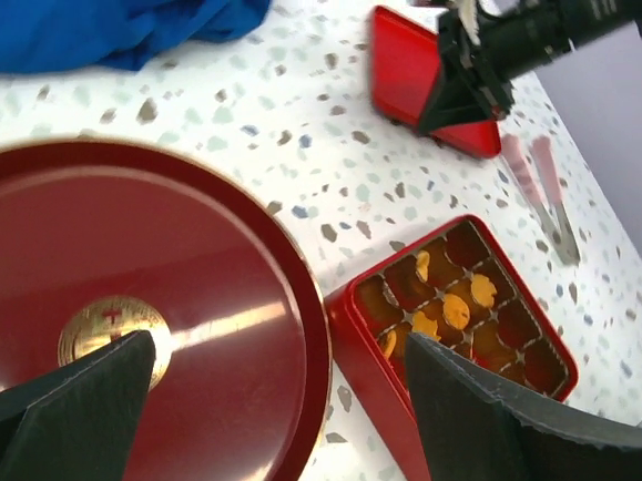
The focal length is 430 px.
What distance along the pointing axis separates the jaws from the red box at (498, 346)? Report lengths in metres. 0.125 m
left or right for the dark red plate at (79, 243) left
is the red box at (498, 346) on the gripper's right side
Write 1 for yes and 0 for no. 1
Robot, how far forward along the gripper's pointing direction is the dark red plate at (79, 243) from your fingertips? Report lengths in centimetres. 13.6 cm
